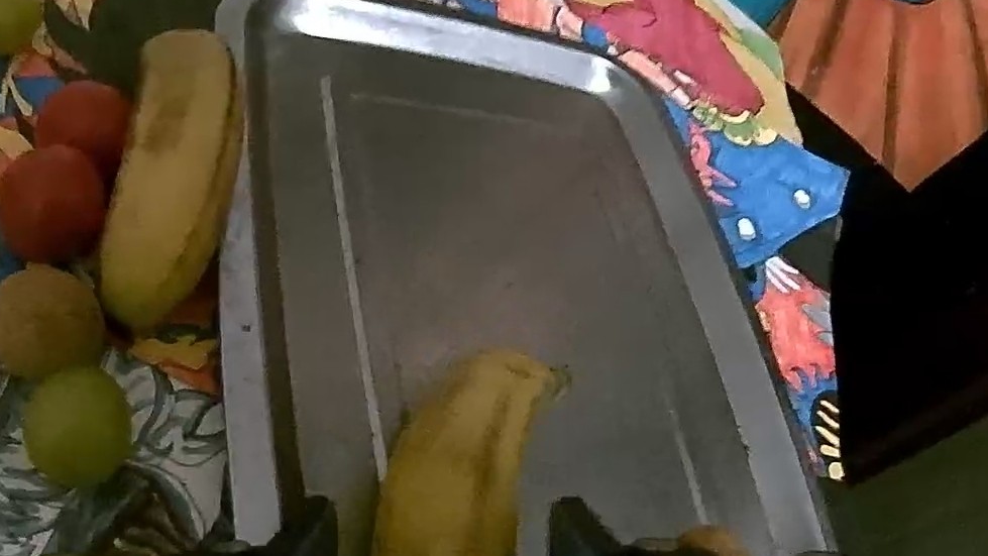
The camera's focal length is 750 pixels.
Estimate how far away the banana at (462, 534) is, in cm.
17.3
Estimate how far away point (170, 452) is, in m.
0.170
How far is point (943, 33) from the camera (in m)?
0.648
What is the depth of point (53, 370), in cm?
15.0
